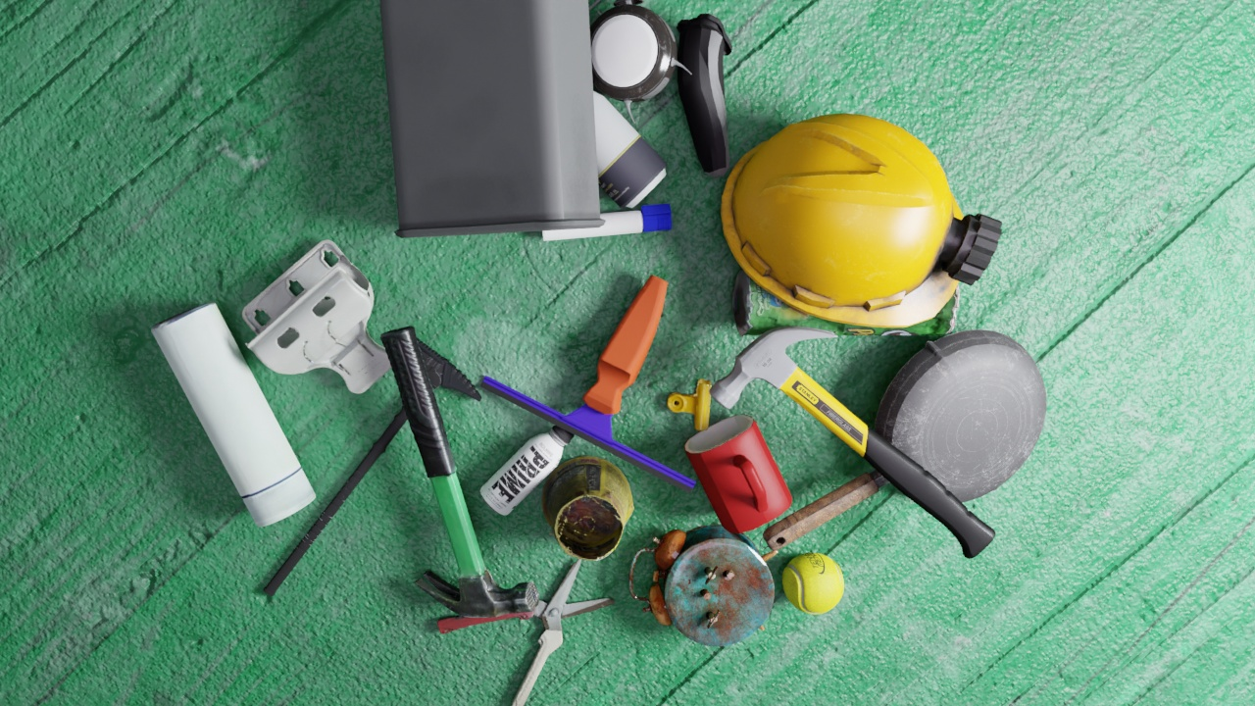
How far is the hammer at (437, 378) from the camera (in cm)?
96.6
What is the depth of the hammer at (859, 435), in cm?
91.1
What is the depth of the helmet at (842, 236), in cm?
85.6
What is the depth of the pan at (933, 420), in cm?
95.6
